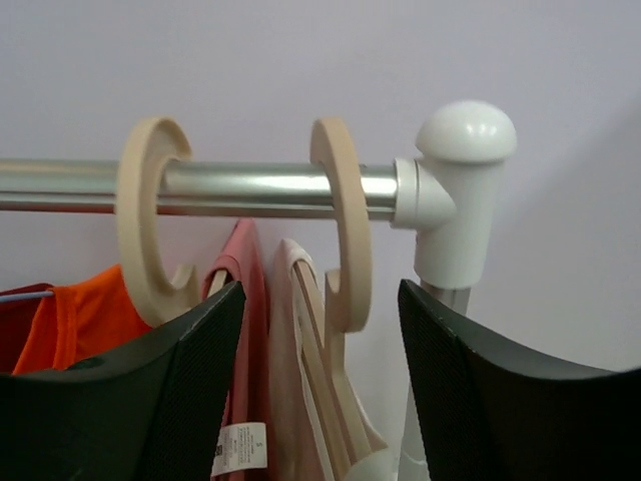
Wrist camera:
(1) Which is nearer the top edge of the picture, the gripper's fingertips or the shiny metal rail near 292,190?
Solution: the shiny metal rail near 292,190
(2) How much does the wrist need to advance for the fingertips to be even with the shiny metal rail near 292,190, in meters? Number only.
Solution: 0.018
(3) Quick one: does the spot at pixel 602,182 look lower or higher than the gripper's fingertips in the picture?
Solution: higher
